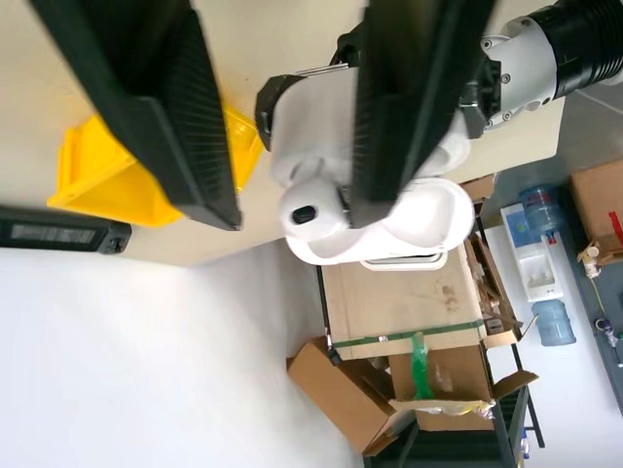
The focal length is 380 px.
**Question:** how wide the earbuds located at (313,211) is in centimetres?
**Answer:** 1.7 cm.

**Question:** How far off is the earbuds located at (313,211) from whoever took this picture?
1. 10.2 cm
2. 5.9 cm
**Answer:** 1. 10.2 cm

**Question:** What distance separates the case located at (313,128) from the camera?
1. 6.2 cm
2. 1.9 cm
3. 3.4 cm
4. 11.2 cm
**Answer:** 4. 11.2 cm

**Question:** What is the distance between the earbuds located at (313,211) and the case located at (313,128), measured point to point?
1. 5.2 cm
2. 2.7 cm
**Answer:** 2. 2.7 cm

